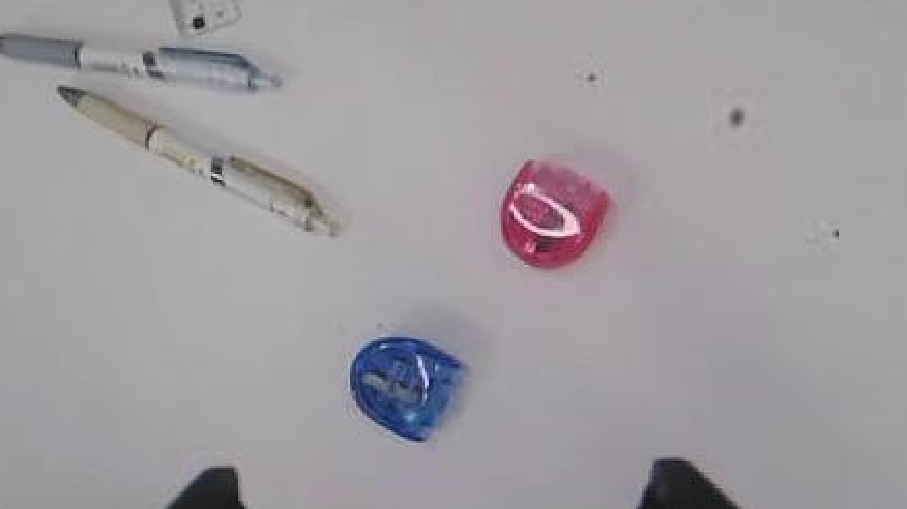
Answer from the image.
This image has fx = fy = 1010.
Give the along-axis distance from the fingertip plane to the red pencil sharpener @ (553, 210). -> around 0.265 m
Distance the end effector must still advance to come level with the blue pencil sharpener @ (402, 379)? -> around 0.247 m
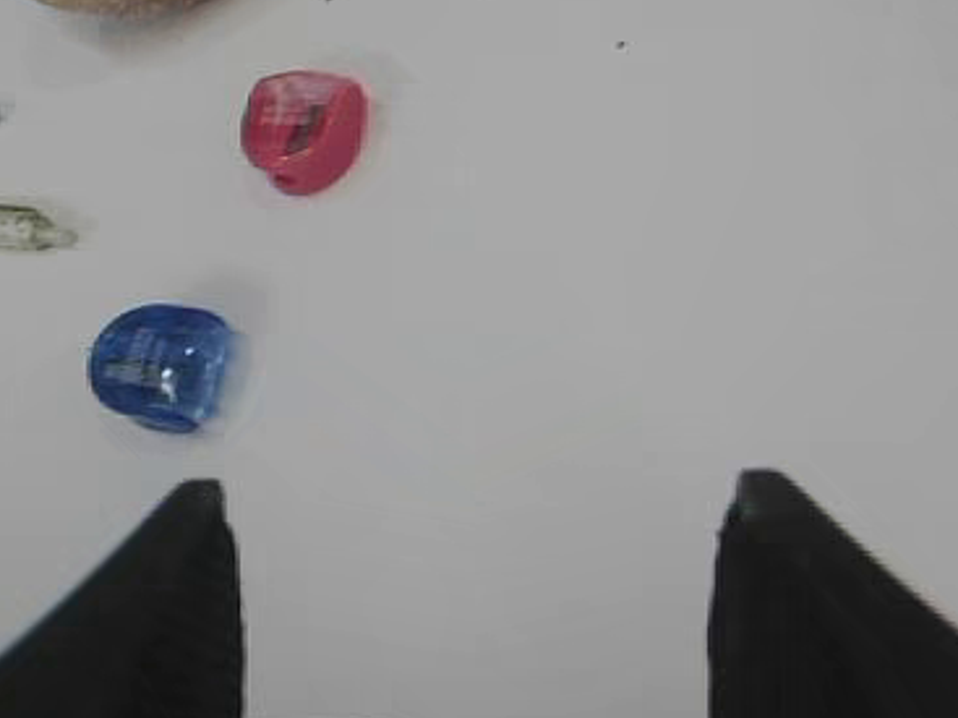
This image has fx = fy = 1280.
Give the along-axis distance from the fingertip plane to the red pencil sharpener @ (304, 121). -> around 0.286 m
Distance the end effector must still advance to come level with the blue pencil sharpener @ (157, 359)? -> around 0.236 m
